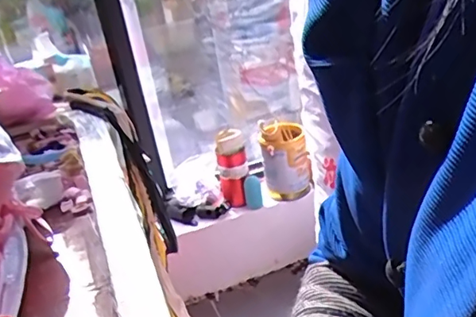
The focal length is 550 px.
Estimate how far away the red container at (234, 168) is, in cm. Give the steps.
Endpoints: (227, 129), (238, 207)
Actual size ≈ 21.9 cm
Size in pixels = √((238 - 227)² + (207 - 129)²) = 79 px
Depth = focal length × actual size / size in pixels = 550 × 21.9 / 79 = 152.5 cm
